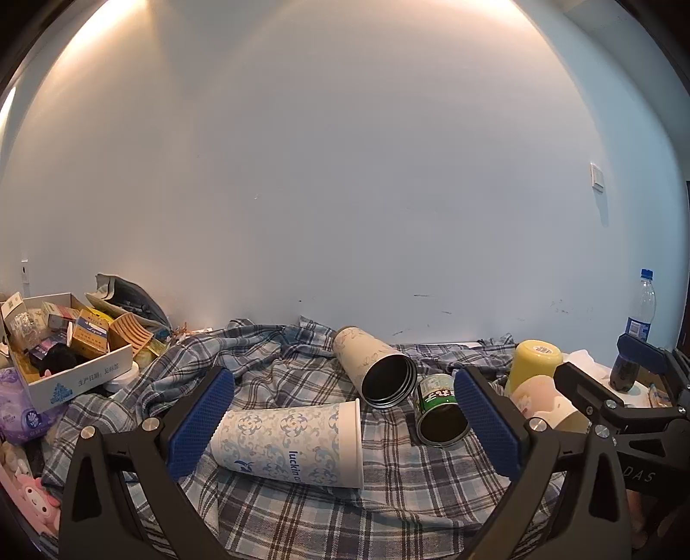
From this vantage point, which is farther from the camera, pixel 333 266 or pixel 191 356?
pixel 333 266

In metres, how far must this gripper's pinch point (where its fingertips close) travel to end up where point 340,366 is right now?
0.333

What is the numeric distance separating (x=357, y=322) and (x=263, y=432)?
38.0 cm

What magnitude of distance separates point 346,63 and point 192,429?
66.1cm

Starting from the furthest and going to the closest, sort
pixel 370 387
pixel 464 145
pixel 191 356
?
pixel 464 145 → pixel 370 387 → pixel 191 356

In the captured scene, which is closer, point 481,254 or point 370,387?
point 370,387

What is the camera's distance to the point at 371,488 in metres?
0.197

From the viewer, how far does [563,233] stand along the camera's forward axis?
0.552 meters

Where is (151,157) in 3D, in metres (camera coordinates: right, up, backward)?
(-0.448, 0.308, -0.433)

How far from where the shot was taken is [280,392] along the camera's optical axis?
0.349m

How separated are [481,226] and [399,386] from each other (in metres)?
0.404

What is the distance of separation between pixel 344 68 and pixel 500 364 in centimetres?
68.7

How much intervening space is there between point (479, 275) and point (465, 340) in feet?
0.521

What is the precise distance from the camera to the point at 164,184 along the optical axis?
45.3 cm

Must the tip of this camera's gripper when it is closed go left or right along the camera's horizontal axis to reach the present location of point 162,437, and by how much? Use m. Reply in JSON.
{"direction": "left", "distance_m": 0.054}

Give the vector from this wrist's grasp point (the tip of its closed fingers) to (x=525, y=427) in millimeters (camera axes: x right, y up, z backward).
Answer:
(58, -9, 69)

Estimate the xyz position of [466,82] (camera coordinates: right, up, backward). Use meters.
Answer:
(0.300, 0.515, -0.450)

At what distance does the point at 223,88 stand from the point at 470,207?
621 mm

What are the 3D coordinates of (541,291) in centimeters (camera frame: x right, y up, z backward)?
(53.8, -0.3, -58.0)

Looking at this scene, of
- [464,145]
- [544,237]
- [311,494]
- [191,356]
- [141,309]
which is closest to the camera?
[311,494]

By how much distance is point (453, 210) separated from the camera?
519mm

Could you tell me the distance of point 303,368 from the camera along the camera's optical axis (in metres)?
0.441

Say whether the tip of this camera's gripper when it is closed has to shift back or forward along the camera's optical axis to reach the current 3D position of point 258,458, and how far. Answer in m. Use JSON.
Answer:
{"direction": "forward", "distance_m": 0.046}

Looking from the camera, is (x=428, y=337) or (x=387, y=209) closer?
(x=387, y=209)

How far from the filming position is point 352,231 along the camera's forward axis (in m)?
0.514

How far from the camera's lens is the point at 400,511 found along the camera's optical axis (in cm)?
15.5

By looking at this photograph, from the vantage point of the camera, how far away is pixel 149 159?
434mm
